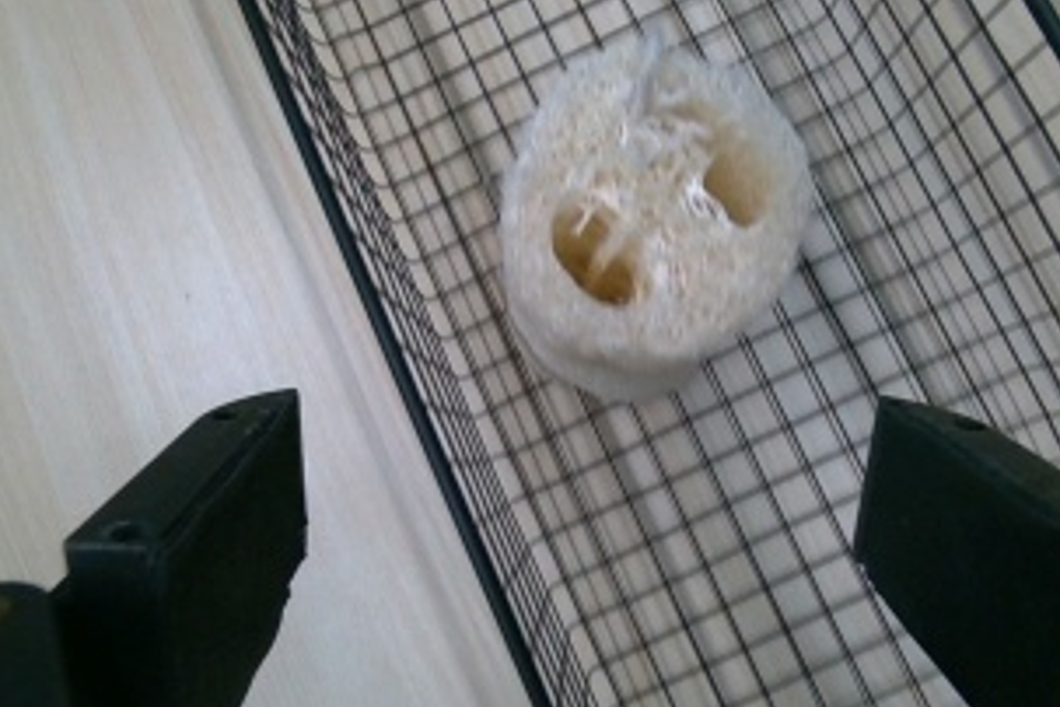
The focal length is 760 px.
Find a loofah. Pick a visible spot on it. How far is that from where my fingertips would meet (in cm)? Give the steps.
Where the fingertips would meet: pixel (566, 421), depth ~ 11.2 cm
Loofah: pixel (659, 180), depth ~ 14.8 cm
Forward = object depth - fingertip depth = 14.8 - 11.2 = 3.6 cm
Right of the fingertips ~ 2.1 cm
Down from the fingertips ~ -4.5 cm
Distance = sqrt(forward**2 + right**2 + down**2) = sqrt(3.6**2 + 2.1**2 + (-4.5)**2) = 6.1 cm
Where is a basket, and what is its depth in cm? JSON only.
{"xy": [998, 295], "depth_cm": 21.7}
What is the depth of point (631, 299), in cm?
15.2
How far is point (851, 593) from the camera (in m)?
0.214
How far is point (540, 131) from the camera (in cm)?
15.0
